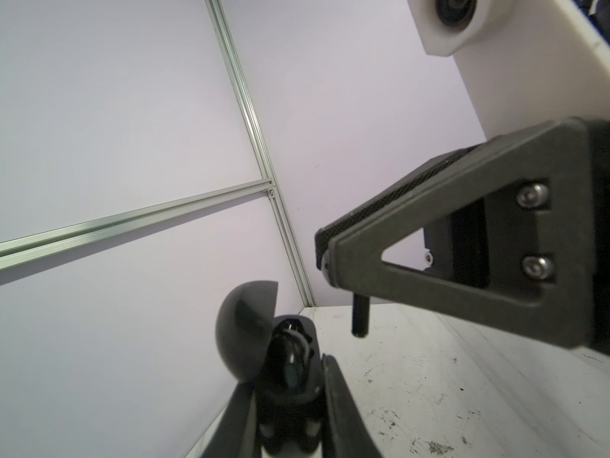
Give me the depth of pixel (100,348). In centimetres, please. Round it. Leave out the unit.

38

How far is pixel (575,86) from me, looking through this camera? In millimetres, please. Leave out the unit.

94

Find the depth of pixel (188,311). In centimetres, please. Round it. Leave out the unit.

51

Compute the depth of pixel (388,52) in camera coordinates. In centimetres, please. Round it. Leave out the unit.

60

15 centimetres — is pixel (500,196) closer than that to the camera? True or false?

True

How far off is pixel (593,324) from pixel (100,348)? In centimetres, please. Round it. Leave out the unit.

52

